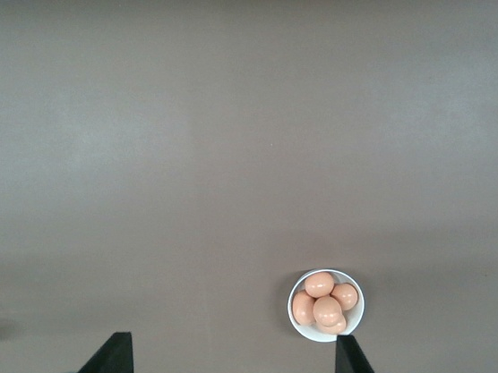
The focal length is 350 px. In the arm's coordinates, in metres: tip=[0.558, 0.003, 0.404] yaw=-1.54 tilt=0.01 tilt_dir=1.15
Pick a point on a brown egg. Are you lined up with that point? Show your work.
Brown egg: pixel (344, 292)
Where the gripper would land: (253, 225)
Offset right in the picture ≈ 0.138 m
Offset up in the picture ≈ -0.100 m
Picture right, in the arm's axes = (cos(yaw), sin(yaw)) = (cos(-1.54), sin(-1.54)) = (0.031, -1.000)
Picture up, in the arm's axes = (-sin(yaw), cos(yaw)) = (1.000, 0.031)
Move = offset right × picture right + offset up × picture up = 0.138 × (0.031, -1.000) + (-0.100) × (1.000, 0.031) = (-0.096, -0.141) m
Target = tip + move = (0.558, 0.003) + (-0.096, -0.141) = (0.462, -0.138) m
Distance to move = √((-0.096)² + (-0.141)²) = 0.171 m
Lined up (within 0.02 m)? 0.171 ≥ 0.02, so no
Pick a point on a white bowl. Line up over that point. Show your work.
White bowl: pixel (354, 315)
Where the gripper would land: (253, 225)
Offset right in the picture ≈ 0.157 m
Offset up in the picture ≈ -0.142 m
Picture right, in the arm's axes = (cos(yaw), sin(yaw)) = (cos(-1.54), sin(-1.54)) = (0.031, -1.000)
Picture up, in the arm's axes = (-sin(yaw), cos(yaw)) = (1.000, 0.031)
Move = offset right × picture right + offset up × picture up = 0.157 × (0.031, -1.000) + (-0.142) × (1.000, 0.031) = (-0.137, -0.161) m
Target = tip + move = (0.558, 0.003) + (-0.137, -0.161) = (0.421, -0.158) m
Distance to move = √((-0.137)² + (-0.161)²) = 0.211 m
Lined up already (within 0.02 m)? 0.211 ≥ 0.02, so no
